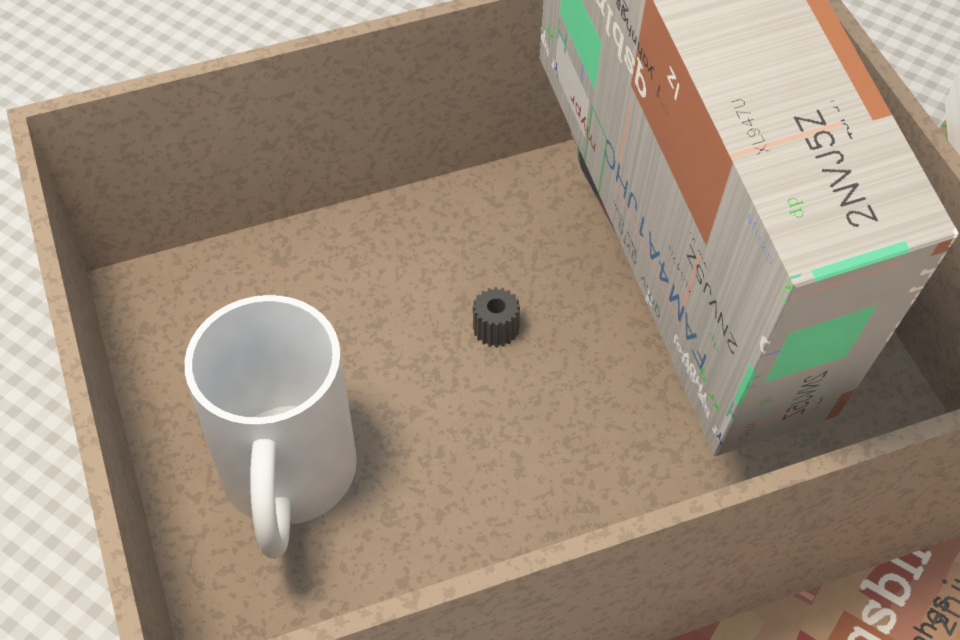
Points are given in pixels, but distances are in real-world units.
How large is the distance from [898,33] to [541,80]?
9.87 inches

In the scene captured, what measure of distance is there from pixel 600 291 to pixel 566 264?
2.5 cm

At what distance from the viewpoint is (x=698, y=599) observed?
1.878 ft

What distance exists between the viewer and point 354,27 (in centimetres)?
65.6

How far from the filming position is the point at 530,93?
2.389ft

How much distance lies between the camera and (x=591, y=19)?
555 mm

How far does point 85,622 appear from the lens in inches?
23.85

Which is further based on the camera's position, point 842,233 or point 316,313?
point 316,313

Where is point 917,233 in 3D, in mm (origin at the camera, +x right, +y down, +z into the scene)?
(141, -28, 434)

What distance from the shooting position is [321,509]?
0.629 m

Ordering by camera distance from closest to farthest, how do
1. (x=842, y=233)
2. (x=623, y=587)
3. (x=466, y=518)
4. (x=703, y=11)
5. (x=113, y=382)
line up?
1. (x=842, y=233)
2. (x=703, y=11)
3. (x=623, y=587)
4. (x=466, y=518)
5. (x=113, y=382)

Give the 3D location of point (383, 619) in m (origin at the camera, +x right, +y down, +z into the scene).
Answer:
(-0.034, 0.106, 0.478)

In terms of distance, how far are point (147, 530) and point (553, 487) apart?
0.624 ft

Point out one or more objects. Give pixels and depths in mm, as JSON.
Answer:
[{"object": "gear", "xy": [496, 317], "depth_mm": 674}]

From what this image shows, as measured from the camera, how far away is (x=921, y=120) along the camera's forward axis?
0.619m

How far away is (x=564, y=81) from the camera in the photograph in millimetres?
627

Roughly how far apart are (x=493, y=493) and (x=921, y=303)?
229 mm

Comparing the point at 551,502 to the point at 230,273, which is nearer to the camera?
the point at 551,502
